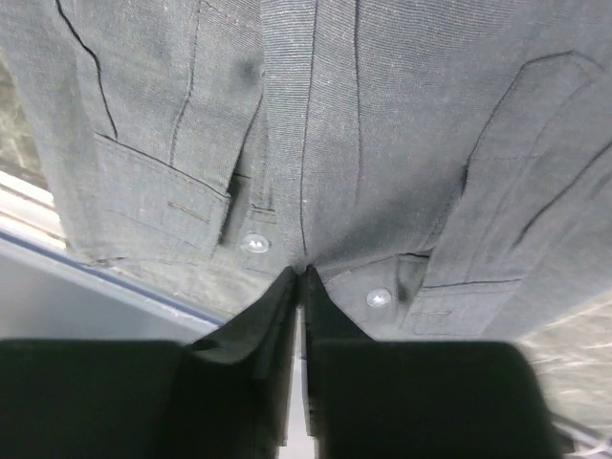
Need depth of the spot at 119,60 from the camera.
The range from the camera to the spot at 119,60 is 4.8in.
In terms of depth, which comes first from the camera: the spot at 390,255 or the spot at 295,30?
Comparing the spot at 390,255 and the spot at 295,30, the smaller distance from the camera belongs to the spot at 295,30.
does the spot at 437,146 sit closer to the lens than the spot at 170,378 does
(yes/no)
no
